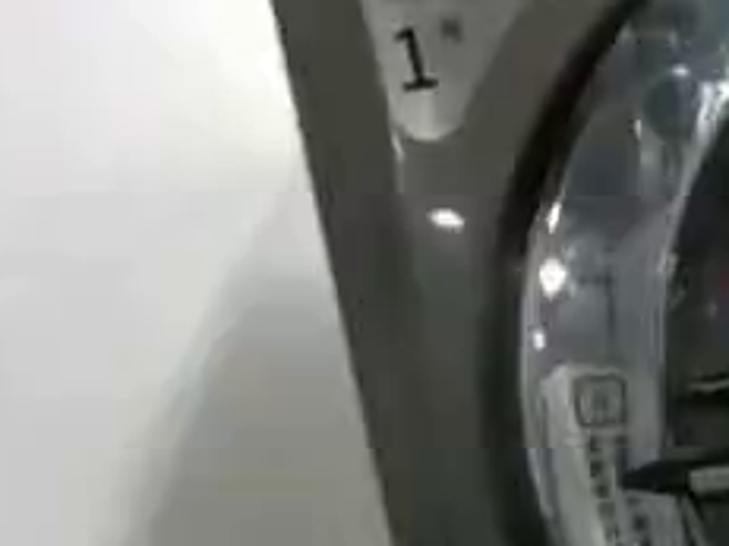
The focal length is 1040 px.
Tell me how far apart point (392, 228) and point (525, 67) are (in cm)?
10.5

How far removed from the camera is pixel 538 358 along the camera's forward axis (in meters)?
0.498

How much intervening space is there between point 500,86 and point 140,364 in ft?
2.789

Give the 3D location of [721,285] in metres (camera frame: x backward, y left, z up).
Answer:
(-0.508, -0.181, -0.006)

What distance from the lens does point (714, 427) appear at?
475 millimetres

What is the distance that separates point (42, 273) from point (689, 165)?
0.965m

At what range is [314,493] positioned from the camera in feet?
4.155

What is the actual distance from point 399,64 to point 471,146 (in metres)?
0.054

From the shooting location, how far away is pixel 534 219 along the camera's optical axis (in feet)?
1.688

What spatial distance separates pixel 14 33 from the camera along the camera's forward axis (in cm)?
135.1

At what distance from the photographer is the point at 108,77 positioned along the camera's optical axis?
1.343m

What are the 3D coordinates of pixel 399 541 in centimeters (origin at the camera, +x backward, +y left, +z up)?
(-53.1, -1.9, -13.6)

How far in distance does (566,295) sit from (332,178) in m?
0.135

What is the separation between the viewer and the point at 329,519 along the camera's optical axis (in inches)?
49.66

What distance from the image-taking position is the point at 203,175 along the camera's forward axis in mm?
1324

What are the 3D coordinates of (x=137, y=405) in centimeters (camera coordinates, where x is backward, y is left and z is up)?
(-128.3, 25.1, -15.4)

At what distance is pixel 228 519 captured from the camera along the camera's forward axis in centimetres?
126.3

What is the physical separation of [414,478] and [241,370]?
78.1cm
